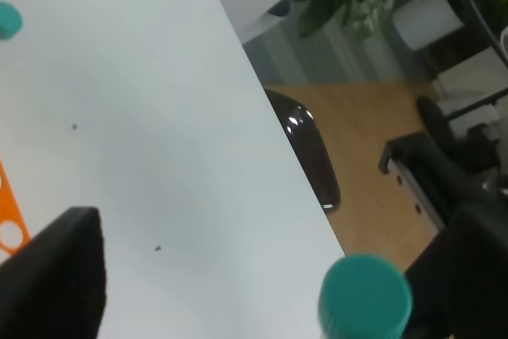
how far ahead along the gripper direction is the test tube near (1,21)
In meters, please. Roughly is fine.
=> around 0.26 meters
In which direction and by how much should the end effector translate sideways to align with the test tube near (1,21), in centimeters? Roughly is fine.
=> left 16 centimeters
